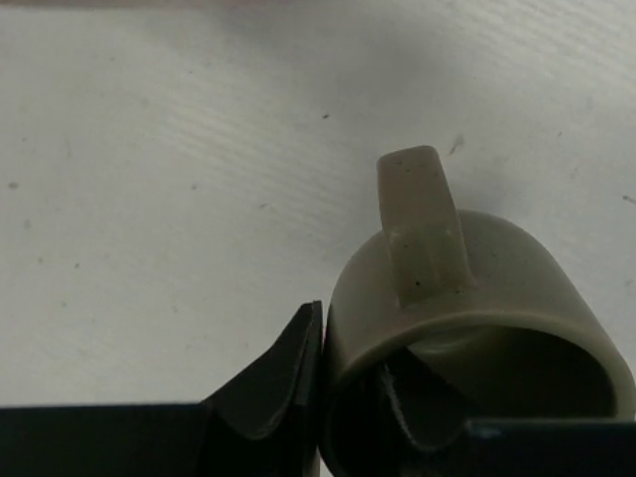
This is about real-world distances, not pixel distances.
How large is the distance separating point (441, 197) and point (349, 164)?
8.2 centimetres

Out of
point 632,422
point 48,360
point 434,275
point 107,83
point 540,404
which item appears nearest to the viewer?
point 632,422

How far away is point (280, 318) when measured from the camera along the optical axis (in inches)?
8.32

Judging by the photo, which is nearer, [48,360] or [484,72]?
[484,72]

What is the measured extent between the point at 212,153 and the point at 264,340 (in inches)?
2.99

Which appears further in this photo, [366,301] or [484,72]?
[484,72]

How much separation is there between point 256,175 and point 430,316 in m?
0.111

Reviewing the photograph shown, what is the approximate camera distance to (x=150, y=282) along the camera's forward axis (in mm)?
215

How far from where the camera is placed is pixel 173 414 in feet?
0.114

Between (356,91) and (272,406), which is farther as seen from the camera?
(356,91)

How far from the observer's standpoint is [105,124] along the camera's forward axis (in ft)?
0.640

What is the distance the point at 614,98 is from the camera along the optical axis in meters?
0.162

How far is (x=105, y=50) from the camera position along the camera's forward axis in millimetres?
186

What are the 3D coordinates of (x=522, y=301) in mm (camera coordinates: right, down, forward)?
(38, 12, 97)

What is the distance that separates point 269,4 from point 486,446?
0.166 meters

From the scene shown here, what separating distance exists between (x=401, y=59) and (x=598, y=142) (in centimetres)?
6.8

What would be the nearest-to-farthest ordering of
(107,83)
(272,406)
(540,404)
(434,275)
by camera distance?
(272,406)
(434,275)
(540,404)
(107,83)

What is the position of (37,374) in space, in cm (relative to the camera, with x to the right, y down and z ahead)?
(-12.3, 6.0, 24.3)

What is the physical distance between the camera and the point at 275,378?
9.0 cm

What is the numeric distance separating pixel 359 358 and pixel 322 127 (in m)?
0.102

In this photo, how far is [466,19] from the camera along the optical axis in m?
0.162

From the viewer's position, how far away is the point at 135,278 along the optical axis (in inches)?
8.50

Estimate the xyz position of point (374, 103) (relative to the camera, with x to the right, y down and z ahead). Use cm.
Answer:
(1.9, -4.4, 17.6)
